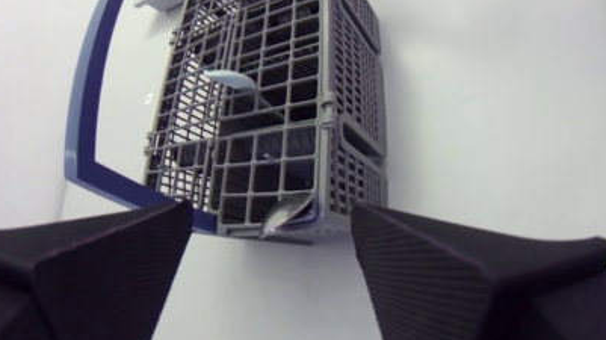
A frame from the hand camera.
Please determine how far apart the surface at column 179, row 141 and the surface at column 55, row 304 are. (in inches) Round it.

8 in

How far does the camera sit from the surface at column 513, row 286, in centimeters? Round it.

4 cm

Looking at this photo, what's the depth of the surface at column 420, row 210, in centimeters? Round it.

25 cm

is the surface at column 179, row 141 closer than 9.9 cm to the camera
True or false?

false

